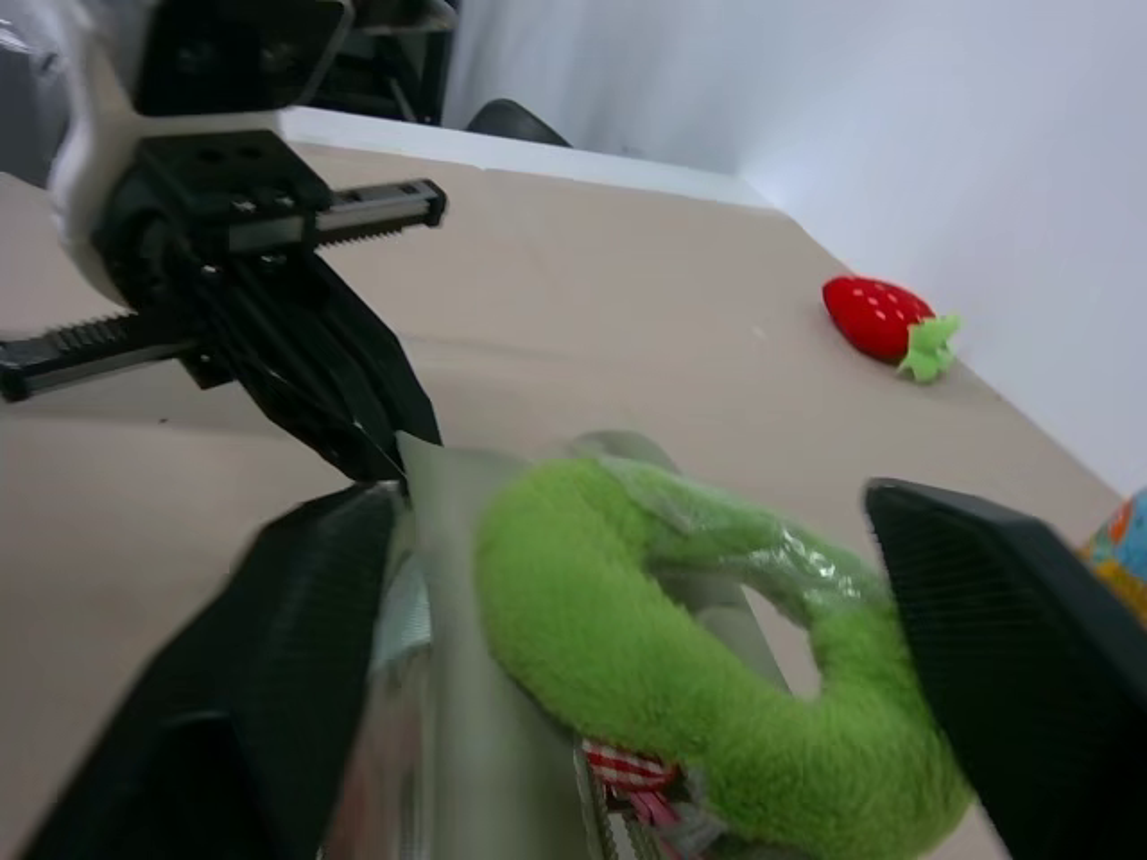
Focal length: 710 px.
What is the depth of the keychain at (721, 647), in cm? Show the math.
Real span ≈ 6.8 cm
Endpoints: (497, 499), (967, 809)
Span in pixels = √((967 − 497)² + (809 − 499)²) = 563 px
Depth = focal length × real span ÷ span in pixels = 710 × 6.8 ÷ 563 = 8.6 cm
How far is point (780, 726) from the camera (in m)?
0.080
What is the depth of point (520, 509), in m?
0.101
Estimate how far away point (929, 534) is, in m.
0.087
